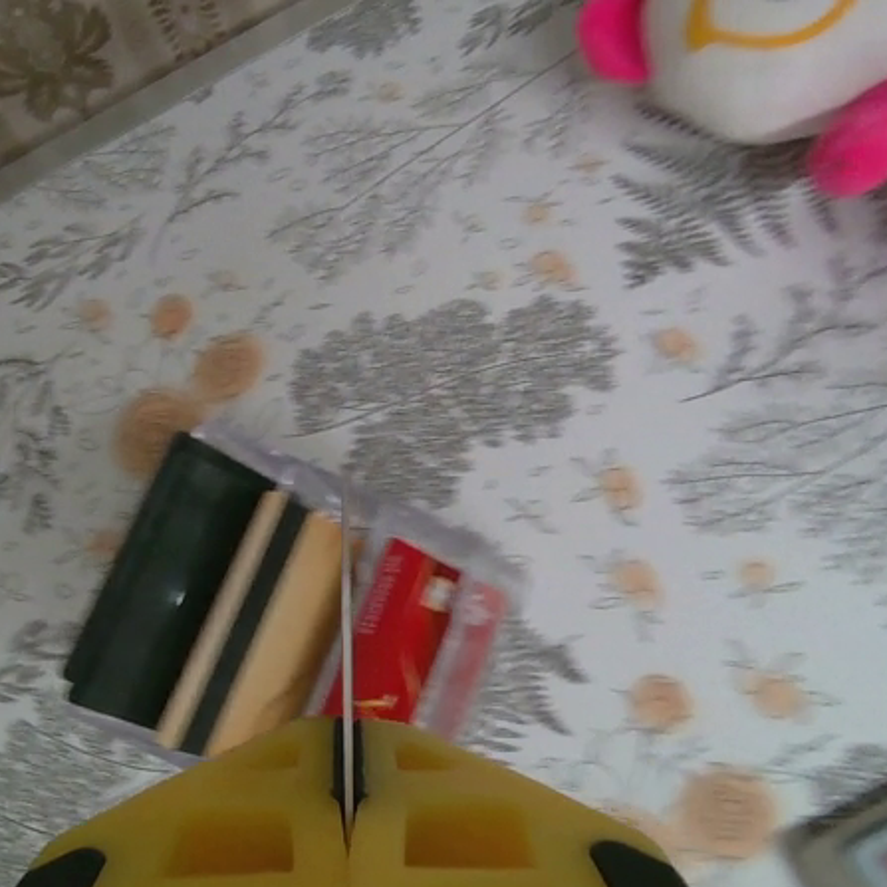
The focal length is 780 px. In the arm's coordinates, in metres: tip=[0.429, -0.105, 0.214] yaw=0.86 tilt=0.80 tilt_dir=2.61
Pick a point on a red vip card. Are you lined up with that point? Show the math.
Red vip card: at (401, 620)
Spot straight below the gripper: (443, 748)
Gap right in the image ~ -0.009 m
Gap up in the image ~ 0.041 m
Image right, in the arm's axes = (cos(yaw), sin(yaw)) = (cos(0.86), sin(0.86)) = (0.652, 0.758)
Image up, in the arm's axes = (-sin(yaw), cos(yaw)) = (-0.758, 0.652)
Move = gap right * image right + gap up * image up = -0.009 * (0.652, 0.758) + 0.041 * (-0.758, 0.652) = (-0.037, 0.020) m
Target = tip + move = (0.429, -0.105) + (-0.037, 0.020) = (0.392, -0.085) m
Length of the move = sqrt((-0.037)**2 + 0.020**2) = 0.042 m
Lined up (within 0.02 m)? 0.042 >= 0.02, so no
